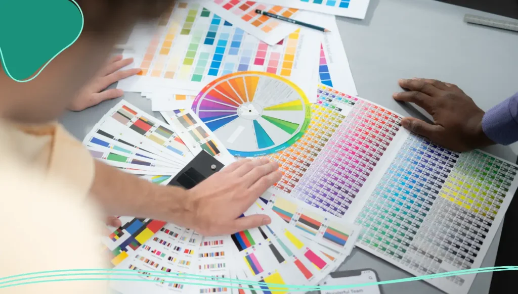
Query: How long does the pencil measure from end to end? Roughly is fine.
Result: 16 cm
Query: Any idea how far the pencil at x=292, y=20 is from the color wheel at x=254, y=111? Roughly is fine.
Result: 26 cm
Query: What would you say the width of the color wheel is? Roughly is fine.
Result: 22 cm
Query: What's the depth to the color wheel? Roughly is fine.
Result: 107 cm
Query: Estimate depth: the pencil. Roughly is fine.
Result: 121 cm
